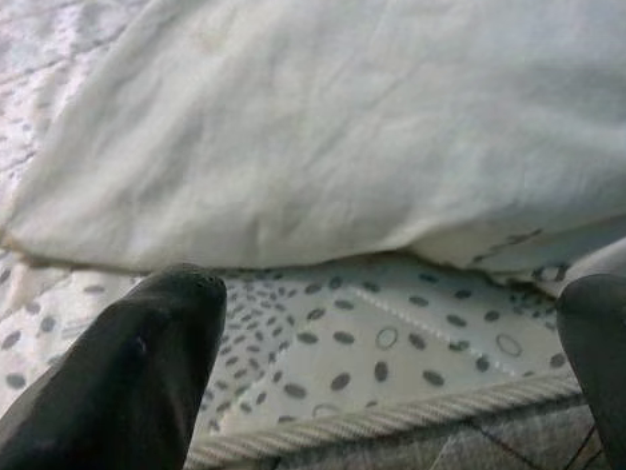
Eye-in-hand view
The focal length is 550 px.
Query: Taking depth into account, what's the distance between point (589, 449) and point (280, 175) in mm?
Result: 159
Query: Estimate the distance that separates point (531, 467) and point (347, 0). [mm]
Result: 186
Query: Is it more than 300 millimetres from the camera to point (531, 467)? Return a boolean.
Result: False
Query: distance point (260, 71) and point (539, 369)
[mm]
Result: 157
Query: Find out if point (280, 175) is farther than 400 millimetres from the camera
Return a boolean.
Result: False
Query: What's the range from the camera to point (22, 23) in mm?
Result: 490
Query: How far is point (589, 449) from me, looking through this camera in mm?
Result: 195
Query: Estimate the distance from the camera to point (260, 71). [mm]
Result: 214
